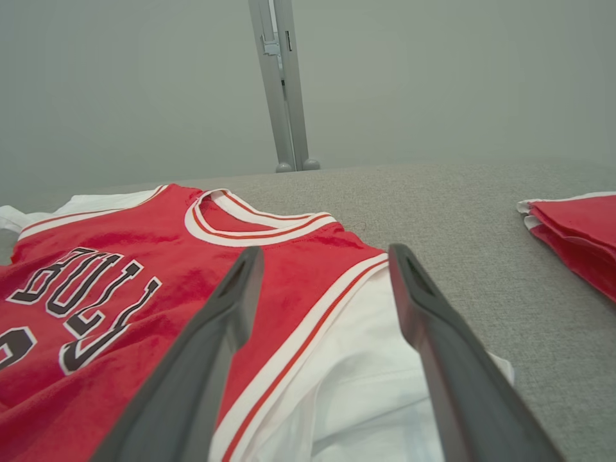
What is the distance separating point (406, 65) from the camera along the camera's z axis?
22.62 inches

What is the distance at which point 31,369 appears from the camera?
0.610ft

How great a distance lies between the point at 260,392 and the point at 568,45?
2.553ft

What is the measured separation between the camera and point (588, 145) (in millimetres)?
687

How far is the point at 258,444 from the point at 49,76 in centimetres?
74.9

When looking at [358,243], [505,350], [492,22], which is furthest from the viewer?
[492,22]

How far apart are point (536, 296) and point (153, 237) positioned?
29.5cm

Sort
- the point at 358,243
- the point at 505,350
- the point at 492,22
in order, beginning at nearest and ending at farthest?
the point at 505,350 → the point at 358,243 → the point at 492,22

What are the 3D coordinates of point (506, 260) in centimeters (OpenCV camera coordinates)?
(14.6, 2.2, 22.9)

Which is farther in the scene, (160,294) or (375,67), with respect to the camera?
(375,67)

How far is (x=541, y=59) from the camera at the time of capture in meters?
0.57

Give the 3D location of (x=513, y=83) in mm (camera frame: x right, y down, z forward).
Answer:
(401, -288, 598)

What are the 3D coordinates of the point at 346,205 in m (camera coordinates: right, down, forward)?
(0.037, -0.024, 0.309)

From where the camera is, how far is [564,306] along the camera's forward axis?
193 millimetres

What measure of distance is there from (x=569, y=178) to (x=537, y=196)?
63 mm

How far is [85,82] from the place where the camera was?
0.59m

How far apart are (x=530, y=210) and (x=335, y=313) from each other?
189mm

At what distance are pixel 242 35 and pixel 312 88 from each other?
15.0cm

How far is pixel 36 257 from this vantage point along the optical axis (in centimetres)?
26.2

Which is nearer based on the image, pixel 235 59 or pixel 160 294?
pixel 160 294

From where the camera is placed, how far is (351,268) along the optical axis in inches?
8.67

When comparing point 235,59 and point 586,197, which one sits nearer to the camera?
point 586,197

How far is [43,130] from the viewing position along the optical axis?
645 millimetres
